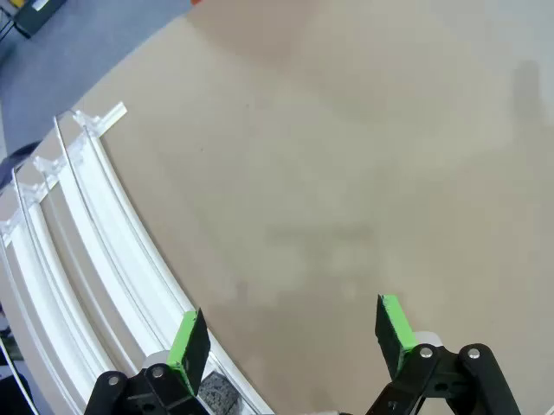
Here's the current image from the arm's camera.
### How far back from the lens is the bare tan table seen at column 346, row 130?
9.9 inches.

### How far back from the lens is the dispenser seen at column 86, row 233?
10.6 inches.

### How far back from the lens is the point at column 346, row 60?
10.2 inches.

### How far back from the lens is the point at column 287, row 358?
9.3 inches.

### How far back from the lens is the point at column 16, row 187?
11.4 inches.

